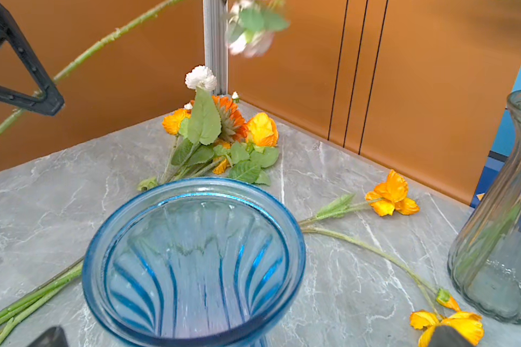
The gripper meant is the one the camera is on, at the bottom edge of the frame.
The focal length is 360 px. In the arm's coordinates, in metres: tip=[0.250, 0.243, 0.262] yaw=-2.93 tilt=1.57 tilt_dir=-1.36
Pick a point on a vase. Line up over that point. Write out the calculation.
Vase: at (223, 245)
Going straight down, the gripper lands: below the picture
Offset right in the picture ≈ -0.016 m
Offset up in the picture ≈ 0.100 m
Picture right, in the arm's axes = (cos(yaw), sin(yaw)) = (cos(-2.93), sin(-2.93)) = (-0.978, -0.210)
Picture up, in the arm's axes = (-sin(yaw), cos(yaw)) = (0.210, -0.978)
Move = offset right * picture right + offset up * picture up = -0.016 * (-0.978, -0.210) + 0.100 * (0.210, -0.978) = (0.037, -0.094) m
New position = tip + move = (0.250, 0.243) + (0.037, -0.094) = (0.287, 0.149) m
Length of the move = sqrt(0.037^2 + (-0.094)^2) = 0.101 m
Lined up to begin with (within 0.02 m)? 0.101 >= 0.02, so no
